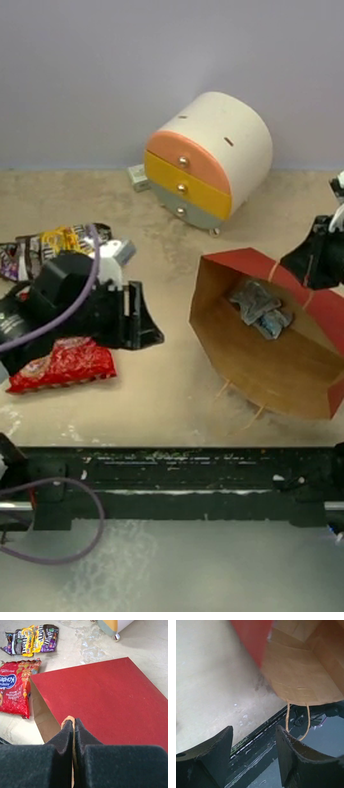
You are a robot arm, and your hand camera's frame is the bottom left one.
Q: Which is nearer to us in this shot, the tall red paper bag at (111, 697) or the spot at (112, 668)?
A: tall red paper bag at (111, 697)
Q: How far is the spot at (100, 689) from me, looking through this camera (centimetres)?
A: 25.8
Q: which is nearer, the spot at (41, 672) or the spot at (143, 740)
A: spot at (143, 740)
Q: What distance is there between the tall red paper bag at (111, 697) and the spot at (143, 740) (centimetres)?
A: 8.9
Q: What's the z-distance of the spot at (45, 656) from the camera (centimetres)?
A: 55.5
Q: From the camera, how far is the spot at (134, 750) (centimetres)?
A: 3.5
